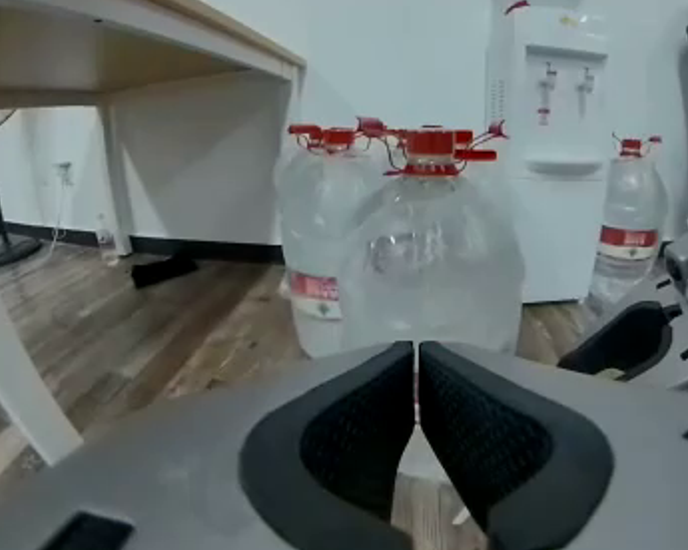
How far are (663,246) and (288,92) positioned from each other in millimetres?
1600

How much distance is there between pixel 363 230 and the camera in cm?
31.4

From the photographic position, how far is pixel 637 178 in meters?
0.579

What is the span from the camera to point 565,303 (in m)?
0.779

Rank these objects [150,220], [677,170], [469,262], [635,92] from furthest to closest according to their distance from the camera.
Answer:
[150,220] → [677,170] → [635,92] → [469,262]

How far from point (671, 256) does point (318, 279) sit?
20.48 inches

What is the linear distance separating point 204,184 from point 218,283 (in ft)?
1.259

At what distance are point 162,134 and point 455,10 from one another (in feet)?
3.848

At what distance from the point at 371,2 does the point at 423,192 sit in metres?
0.855

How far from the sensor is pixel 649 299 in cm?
15.2

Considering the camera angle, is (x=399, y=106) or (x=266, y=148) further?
(x=266, y=148)

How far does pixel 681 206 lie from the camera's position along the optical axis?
757mm

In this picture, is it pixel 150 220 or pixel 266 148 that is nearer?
pixel 266 148

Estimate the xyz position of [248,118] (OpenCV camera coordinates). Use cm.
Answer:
(-35.5, -52.5, 95.7)

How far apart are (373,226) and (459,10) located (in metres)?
0.890

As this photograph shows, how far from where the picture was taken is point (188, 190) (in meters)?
1.143

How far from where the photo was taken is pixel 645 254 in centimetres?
62.6

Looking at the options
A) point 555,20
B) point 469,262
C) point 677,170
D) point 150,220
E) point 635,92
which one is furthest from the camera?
point 150,220

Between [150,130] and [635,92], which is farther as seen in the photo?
[150,130]

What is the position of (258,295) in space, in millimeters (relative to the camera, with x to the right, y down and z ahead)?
(-277, 72, 1008)

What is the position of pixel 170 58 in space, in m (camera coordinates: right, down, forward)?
(-0.407, -0.438, 0.524)

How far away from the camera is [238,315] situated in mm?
914

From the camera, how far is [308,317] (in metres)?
0.633
